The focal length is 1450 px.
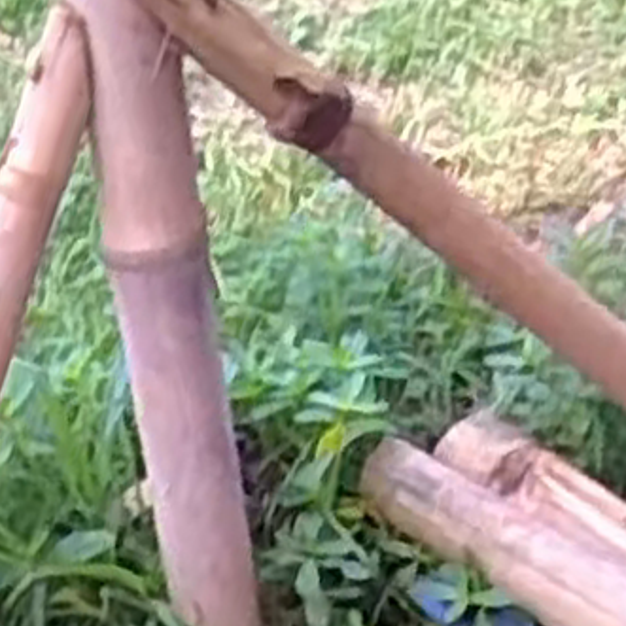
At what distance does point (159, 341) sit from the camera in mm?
818

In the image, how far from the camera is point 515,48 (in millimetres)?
1615

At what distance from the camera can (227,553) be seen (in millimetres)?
904

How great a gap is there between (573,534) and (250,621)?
22.0cm

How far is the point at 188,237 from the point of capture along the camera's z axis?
0.80 meters

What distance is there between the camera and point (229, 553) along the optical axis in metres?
0.90

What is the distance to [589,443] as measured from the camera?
1.06 meters

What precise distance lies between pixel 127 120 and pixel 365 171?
13.6 cm

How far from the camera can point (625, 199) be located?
1.36 m

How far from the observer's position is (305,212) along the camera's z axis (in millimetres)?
1353

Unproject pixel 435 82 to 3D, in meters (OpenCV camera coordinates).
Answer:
(0.131, -0.248, 1.573)

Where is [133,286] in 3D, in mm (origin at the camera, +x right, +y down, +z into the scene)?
(-99, -15, 799)

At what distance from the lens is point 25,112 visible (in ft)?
2.45

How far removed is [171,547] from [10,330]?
7.40 inches

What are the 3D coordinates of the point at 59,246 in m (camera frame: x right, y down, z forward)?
(-0.227, -0.059, 1.295)
